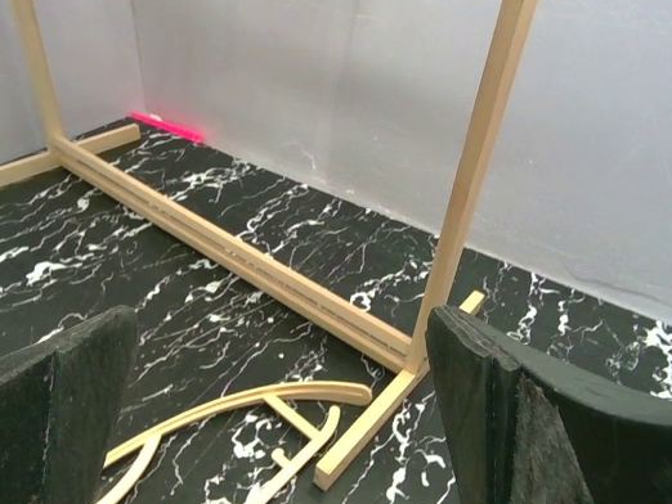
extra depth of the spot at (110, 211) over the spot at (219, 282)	8.8 centimeters.
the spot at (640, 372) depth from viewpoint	50.8 centimeters.
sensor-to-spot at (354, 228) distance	66.4 centimeters.
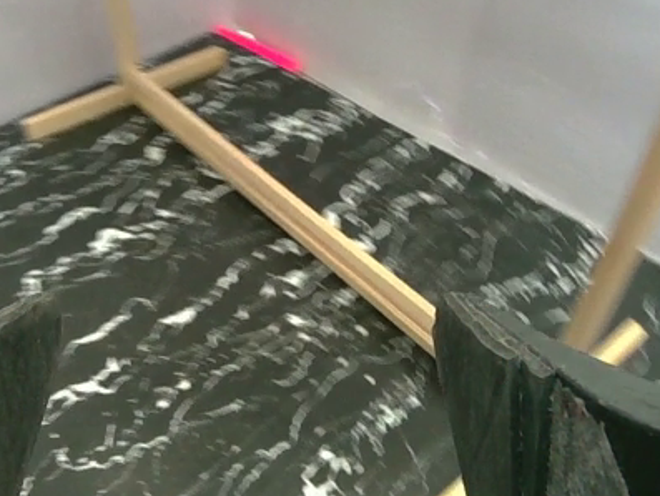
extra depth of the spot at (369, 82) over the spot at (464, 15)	13.4 centimeters.
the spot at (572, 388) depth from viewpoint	9.1 centimeters.
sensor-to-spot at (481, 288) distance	59.6 centimeters.
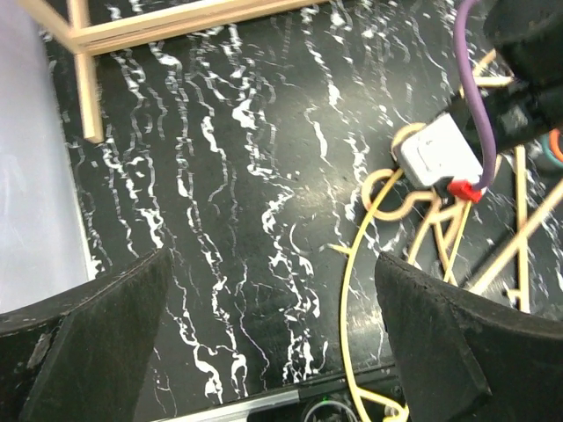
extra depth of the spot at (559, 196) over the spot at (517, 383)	36.9 centimeters.
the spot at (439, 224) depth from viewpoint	43.2 centimeters.
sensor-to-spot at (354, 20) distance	47.6 centimeters.
